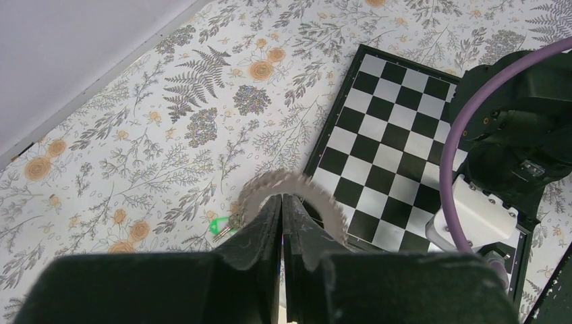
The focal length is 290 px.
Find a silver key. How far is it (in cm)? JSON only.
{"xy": [235, 219], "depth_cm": 42.0}
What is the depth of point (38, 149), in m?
0.461
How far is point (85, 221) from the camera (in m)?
0.423
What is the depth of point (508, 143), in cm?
21.8
